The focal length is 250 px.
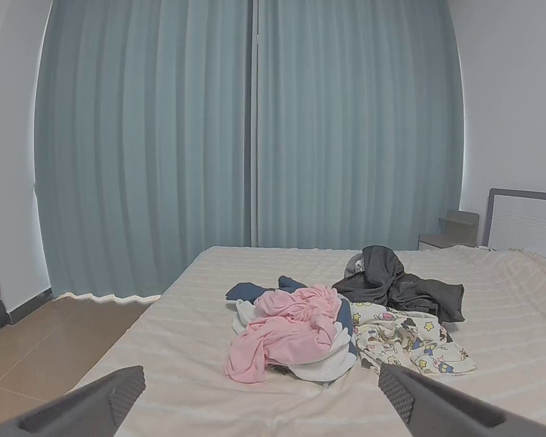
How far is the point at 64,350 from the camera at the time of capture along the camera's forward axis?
99.7 cm

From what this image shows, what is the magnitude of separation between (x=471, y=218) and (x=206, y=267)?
1958 millimetres

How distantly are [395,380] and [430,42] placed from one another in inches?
99.17

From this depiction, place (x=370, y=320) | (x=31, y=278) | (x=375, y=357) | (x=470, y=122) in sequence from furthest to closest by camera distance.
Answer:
(x=470, y=122) > (x=31, y=278) > (x=370, y=320) > (x=375, y=357)

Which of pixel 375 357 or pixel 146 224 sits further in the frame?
pixel 146 224

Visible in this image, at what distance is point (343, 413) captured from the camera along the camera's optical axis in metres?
0.34

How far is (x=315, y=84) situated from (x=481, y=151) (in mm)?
1366

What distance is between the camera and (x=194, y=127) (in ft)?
5.02

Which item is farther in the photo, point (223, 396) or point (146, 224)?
point (146, 224)

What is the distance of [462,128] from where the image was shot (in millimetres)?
1766

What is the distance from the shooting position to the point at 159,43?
56.01 inches

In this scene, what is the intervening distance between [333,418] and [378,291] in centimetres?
39.3

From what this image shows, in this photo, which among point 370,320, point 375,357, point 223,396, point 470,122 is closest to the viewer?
point 223,396

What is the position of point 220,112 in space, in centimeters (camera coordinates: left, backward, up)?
(33.1, -153.7, 68.5)

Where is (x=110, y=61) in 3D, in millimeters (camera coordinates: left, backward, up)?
(1102, -1388, 1116)

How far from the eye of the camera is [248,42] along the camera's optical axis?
4.895 ft

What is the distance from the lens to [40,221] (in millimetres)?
1440

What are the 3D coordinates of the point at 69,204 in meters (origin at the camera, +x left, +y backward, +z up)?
(1.445, -1.472, 0.133)

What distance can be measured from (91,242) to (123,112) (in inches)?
36.91

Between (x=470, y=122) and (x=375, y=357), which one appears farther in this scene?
(x=470, y=122)

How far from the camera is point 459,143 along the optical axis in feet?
5.85

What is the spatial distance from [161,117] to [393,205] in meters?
1.74

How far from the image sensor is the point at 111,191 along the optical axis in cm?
151.1
